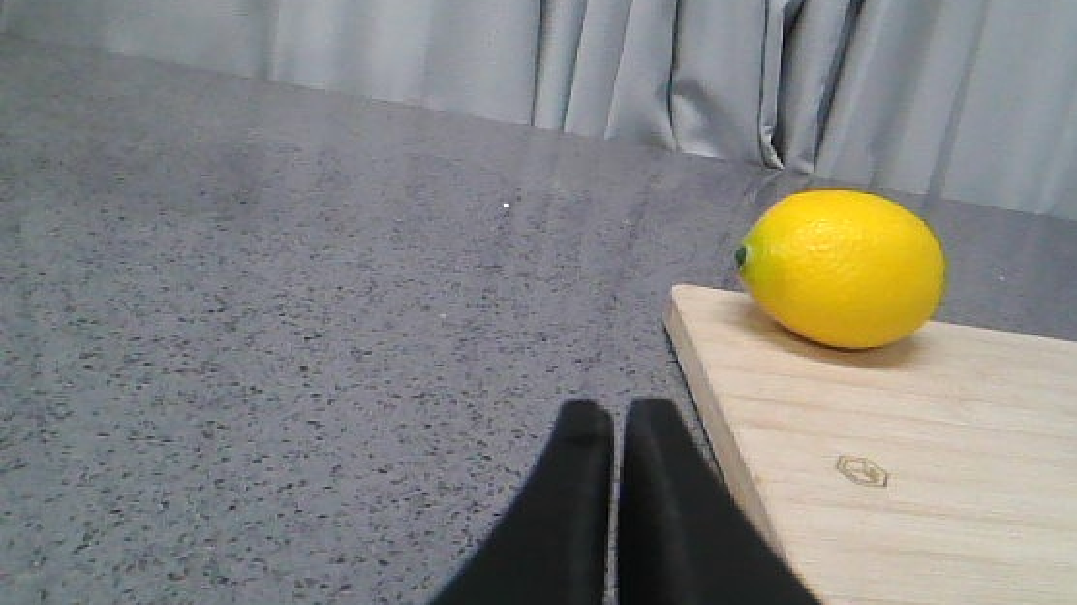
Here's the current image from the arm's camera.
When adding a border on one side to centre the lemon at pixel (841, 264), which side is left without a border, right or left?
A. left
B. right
A
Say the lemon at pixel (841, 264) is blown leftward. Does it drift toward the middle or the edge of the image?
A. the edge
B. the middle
B
